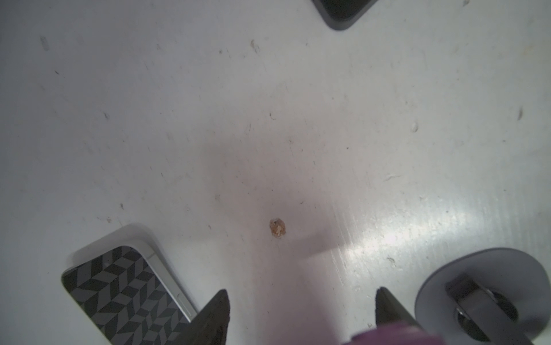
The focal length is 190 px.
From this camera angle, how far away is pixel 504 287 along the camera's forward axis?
123 millimetres

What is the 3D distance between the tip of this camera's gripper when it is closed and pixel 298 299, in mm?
48

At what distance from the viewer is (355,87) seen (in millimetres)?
104

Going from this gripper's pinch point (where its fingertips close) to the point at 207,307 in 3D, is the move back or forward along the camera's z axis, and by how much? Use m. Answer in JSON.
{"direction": "back", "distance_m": 0.017}

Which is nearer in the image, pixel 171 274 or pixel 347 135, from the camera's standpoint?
pixel 347 135

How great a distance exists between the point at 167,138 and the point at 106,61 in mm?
49

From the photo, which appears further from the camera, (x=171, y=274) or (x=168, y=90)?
(x=171, y=274)

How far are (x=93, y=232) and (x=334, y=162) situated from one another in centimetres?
17.0

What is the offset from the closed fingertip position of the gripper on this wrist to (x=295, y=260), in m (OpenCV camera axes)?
(0.000, -0.006, 0.035)

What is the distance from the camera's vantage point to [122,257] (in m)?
0.13

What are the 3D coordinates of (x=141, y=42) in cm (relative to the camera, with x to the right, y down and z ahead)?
(-8.5, -7.4, 10.5)

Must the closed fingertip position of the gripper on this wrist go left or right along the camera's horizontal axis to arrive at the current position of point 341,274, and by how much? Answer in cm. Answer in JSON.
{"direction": "right", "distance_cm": 3.0}

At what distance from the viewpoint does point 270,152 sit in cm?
11.4

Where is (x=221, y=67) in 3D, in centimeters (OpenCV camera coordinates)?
(-4.1, -6.2, 10.6)

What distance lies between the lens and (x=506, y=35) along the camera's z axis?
9.4 centimetres

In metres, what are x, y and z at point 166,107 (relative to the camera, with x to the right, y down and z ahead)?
(-0.077, -0.044, 0.112)

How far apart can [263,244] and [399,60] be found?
0.416 feet

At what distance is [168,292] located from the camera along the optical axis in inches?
5.21

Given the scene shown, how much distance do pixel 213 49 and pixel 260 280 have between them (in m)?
0.14

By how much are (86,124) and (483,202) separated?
0.24 metres

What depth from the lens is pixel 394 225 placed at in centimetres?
12.0

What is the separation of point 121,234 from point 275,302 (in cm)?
11.5

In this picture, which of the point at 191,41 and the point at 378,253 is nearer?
the point at 191,41

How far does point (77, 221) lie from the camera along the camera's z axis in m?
0.13

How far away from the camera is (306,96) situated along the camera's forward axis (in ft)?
0.35
